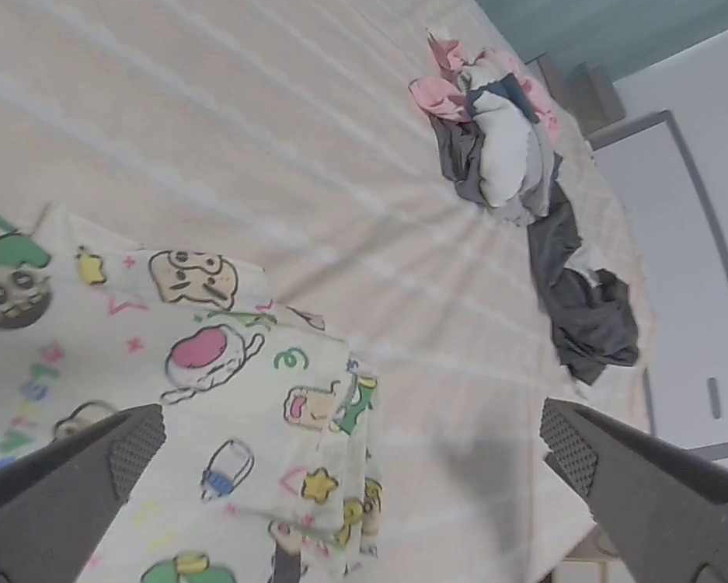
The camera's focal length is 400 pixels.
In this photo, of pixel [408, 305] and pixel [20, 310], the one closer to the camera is pixel [20, 310].
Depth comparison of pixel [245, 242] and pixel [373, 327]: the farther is pixel [373, 327].
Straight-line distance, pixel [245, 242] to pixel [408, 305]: 18.4 cm.
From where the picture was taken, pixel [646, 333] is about 121.6 cm away.
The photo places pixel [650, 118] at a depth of 154.7 cm.
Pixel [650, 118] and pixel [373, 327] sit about 197.3 cm from each other.
